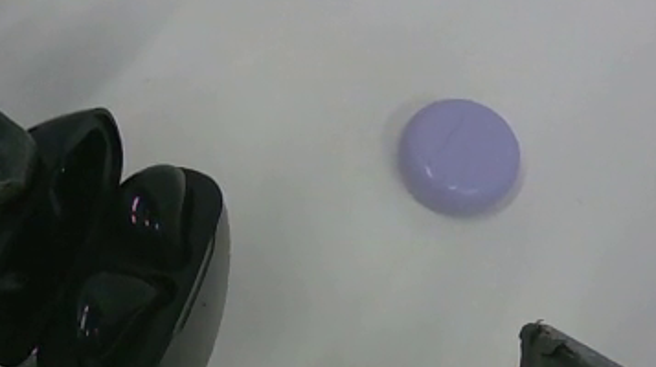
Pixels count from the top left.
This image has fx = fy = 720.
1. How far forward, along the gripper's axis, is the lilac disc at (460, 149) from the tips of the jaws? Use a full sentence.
The approach-axis offset between the TCP and the lilac disc at (460, 149) is 131 millimetres.
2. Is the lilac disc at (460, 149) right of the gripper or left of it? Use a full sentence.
Measured against the claw, the lilac disc at (460, 149) lies right.
